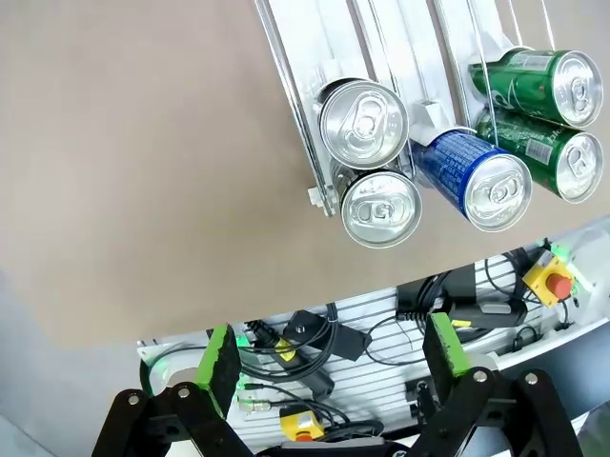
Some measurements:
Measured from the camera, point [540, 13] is 24.6 cm away.
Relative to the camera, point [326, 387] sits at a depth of 63.2 cm.
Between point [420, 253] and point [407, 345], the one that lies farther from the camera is point [407, 345].
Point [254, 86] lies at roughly 29.1 cm from the camera.
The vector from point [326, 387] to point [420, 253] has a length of 38.4 cm.
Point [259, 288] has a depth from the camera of 39.1 cm.
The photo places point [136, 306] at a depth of 40.1 cm.
